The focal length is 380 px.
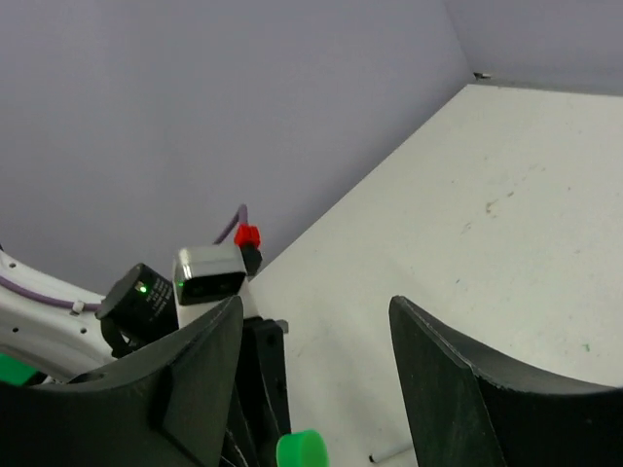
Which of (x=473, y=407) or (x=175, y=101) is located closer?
(x=473, y=407)

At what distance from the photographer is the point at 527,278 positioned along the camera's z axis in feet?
1.428

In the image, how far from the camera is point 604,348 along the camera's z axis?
34.5 cm

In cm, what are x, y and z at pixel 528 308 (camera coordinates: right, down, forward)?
(22.7, 7.5, 41.2)

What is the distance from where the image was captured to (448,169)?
25.49 inches

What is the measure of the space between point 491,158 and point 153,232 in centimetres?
61.3

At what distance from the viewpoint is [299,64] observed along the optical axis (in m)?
0.700

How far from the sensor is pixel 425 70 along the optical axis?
31.19 inches

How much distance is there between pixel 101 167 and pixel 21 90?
15.0cm

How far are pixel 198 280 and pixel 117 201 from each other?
53.1 centimetres

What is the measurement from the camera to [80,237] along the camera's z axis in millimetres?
683

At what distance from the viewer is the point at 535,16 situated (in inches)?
23.46

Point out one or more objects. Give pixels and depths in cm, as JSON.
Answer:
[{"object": "green cap", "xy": [302, 450], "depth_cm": 18.2}]

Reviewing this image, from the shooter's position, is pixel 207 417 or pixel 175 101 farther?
pixel 175 101

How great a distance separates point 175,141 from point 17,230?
0.305 m

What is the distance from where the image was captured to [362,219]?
703 millimetres

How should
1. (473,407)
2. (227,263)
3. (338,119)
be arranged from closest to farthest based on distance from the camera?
1. (473,407)
2. (227,263)
3. (338,119)

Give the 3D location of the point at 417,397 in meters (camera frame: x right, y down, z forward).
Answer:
(0.027, 0.044, 0.107)
